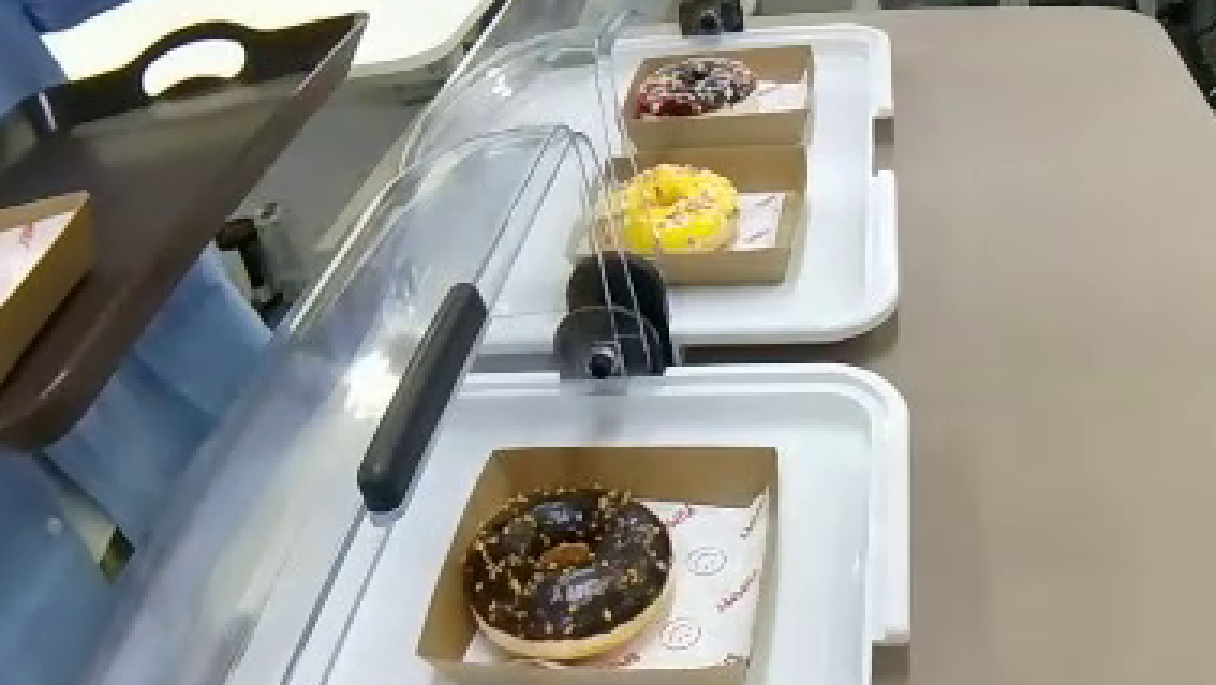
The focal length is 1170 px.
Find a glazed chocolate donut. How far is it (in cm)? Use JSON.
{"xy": [564, 574], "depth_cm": 49.8}
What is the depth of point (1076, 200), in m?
0.76
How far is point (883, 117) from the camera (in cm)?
82.8
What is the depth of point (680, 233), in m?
0.71
